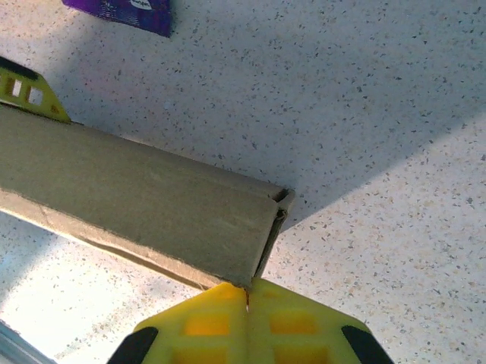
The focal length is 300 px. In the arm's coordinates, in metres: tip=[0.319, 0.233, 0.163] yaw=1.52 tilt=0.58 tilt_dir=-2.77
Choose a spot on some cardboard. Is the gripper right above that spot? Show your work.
Cardboard: at (200, 223)
Where the gripper would land: (297, 240)
Error right in the image ≈ -0.017 m
Error up in the image ≈ 0.022 m
Image right, in the arm's axes = (cos(yaw), sin(yaw)) = (cos(1.52), sin(1.52)) = (0.051, 0.999)
Image up, in the arm's axes = (-sin(yaw), cos(yaw)) = (-0.999, 0.051)
Move = error right × image right + error up × image up = -0.017 × (0.051, 0.999) + 0.022 × (-0.999, 0.051) = (-0.023, -0.016) m
Target = tip + move = (0.319, 0.233) + (-0.023, -0.016) = (0.296, 0.217) m
Length of the move = √((-0.023)² + (-0.016)²) = 0.028 m
Lined up (within 0.02 m)? 0.028 ≥ 0.02, so no
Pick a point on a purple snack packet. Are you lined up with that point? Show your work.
Purple snack packet: at (149, 15)
Where the gripper would land: (297, 240)
Error right in the image ≈ -0.128 m
Error up in the image ≈ 0.203 m
Image right, in the arm's axes = (cos(yaw), sin(yaw)) = (cos(1.52), sin(1.52)) = (0.051, 0.999)
Image up, in the arm's axes = (-sin(yaw), cos(yaw)) = (-0.999, 0.051)
Move = error right × image right + error up × image up = -0.128 × (0.051, 0.999) + 0.203 × (-0.999, 0.051) = (-0.209, -0.118) m
Target = tip + move = (0.319, 0.233) + (-0.209, -0.118) = (0.110, 0.115) m
Length of the move = √((-0.209)² + (-0.118)²) = 0.240 m
Lined up (within 0.02 m)? 0.240 ≥ 0.02, so no
